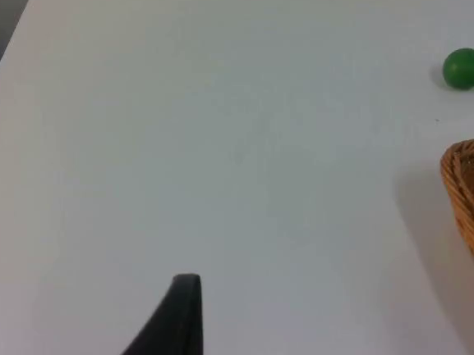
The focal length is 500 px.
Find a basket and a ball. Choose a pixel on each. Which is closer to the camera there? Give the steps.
Basket: pixel (459, 192), depth ≈ 43.4 cm
Ball: pixel (457, 69), depth ≈ 55.5 cm
Depths: 43.4 < 55.5
Closer: basket
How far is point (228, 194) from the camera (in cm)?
49.8
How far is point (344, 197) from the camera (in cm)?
48.9
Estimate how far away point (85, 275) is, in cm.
44.8
